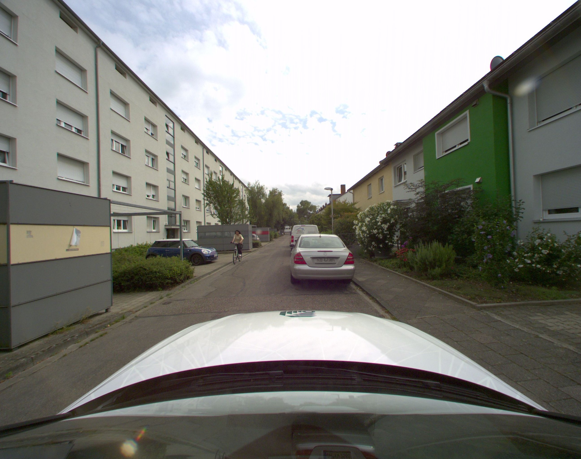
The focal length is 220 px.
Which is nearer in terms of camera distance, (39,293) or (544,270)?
(39,293)

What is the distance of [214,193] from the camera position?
76.4ft

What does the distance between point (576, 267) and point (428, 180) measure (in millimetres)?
6653

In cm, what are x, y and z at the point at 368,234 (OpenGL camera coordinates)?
(315, -25, -932)

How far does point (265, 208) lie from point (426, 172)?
130 feet

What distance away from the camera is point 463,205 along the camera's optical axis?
7130 mm

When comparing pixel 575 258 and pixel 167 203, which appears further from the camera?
pixel 167 203

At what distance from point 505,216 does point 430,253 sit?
1904 mm

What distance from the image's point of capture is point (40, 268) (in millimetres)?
3219

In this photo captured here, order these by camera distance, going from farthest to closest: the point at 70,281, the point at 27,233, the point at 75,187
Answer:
the point at 75,187 → the point at 70,281 → the point at 27,233

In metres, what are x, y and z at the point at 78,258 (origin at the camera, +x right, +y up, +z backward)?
(-3.78, -0.52, -3.80)

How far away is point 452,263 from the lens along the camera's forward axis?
22.2 feet

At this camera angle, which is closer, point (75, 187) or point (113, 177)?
point (75, 187)

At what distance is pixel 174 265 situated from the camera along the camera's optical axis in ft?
21.3

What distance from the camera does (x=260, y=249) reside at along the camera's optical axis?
20673 mm

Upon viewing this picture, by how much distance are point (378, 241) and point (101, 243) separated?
29.5 feet

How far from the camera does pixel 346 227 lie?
15.3 m

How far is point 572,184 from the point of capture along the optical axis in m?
5.56

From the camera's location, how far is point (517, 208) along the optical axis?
6746 millimetres

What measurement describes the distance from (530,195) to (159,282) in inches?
433

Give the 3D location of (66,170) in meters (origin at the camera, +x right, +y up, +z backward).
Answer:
(-12.66, 3.15, -12.09)

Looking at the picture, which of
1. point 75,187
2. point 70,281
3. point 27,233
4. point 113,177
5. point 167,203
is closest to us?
point 27,233

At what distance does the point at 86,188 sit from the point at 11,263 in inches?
529
